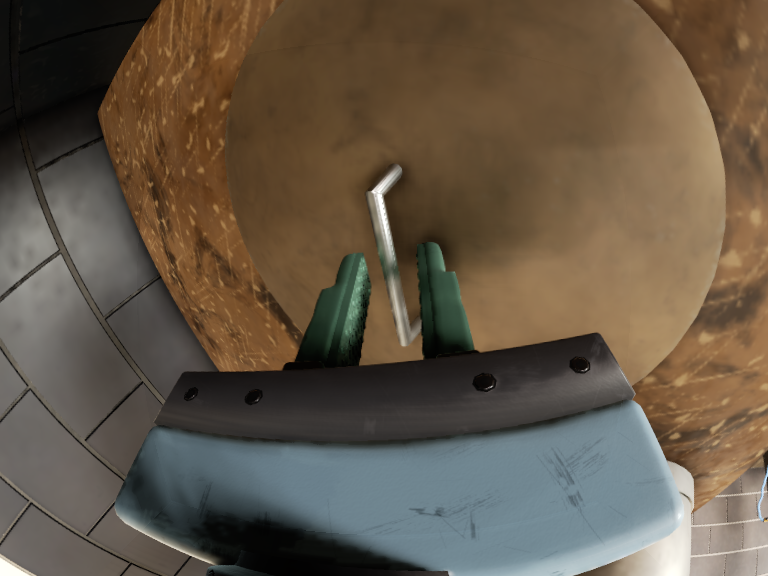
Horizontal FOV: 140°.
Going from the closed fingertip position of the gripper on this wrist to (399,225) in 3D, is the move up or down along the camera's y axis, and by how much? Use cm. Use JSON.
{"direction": "up", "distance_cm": 2.0}

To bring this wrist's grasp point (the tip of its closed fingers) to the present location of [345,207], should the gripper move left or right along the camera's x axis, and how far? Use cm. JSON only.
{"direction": "left", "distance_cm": 2.5}

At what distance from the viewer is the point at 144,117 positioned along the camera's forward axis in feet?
0.87

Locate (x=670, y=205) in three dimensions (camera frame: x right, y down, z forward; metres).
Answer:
(0.118, -0.034, 0.088)

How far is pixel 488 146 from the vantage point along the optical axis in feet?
0.37

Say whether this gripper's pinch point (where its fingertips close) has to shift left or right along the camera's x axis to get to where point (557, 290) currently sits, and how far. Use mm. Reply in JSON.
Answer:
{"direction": "right", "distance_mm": 77}

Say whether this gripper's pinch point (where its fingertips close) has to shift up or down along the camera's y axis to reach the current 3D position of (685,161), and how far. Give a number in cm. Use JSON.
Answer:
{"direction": "up", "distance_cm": 4.0}

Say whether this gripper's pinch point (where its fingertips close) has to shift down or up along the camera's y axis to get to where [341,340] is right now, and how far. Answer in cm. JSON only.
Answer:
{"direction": "down", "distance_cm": 2.7}

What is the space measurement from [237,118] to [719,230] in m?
0.28

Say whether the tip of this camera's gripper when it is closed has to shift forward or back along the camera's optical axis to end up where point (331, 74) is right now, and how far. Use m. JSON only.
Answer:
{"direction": "back", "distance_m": 0.029}

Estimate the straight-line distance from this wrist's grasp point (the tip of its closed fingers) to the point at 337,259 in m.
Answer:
0.05

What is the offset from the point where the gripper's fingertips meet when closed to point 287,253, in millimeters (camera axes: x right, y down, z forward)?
(-72, -13, 60)

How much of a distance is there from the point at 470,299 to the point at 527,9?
13.9 cm

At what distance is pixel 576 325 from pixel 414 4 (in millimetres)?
166

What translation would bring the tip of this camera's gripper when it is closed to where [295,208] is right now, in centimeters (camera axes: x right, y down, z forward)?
(-5.9, -3.8, 3.1)

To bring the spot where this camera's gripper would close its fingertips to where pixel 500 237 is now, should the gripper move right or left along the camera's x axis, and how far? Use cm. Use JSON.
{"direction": "right", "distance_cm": 4.8}

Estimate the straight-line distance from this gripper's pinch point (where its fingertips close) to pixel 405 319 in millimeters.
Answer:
28

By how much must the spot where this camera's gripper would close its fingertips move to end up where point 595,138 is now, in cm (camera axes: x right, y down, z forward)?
(7.5, -4.6, -6.2)

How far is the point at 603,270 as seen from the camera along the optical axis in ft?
0.38

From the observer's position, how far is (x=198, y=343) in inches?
23.68
